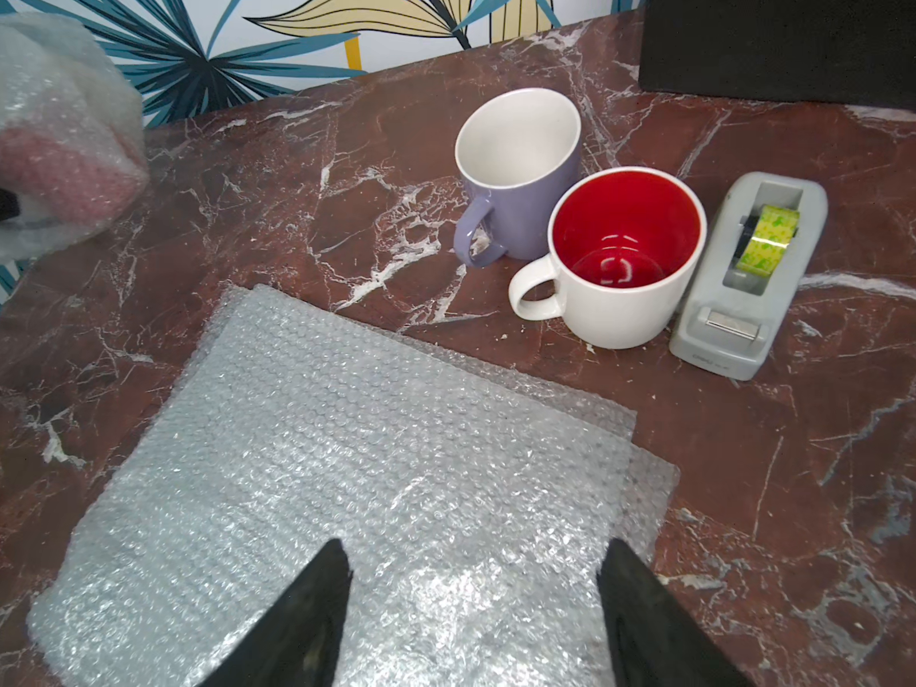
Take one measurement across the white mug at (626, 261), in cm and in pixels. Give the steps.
True span: about 8.4 cm
Edge pixels: (548, 223), (684, 289)
Span in the image = sqrt((684 - 548)^2 + (289 - 223)^2) = 151 px
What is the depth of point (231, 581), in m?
0.28
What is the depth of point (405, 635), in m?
0.24
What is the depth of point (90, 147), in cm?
29.9
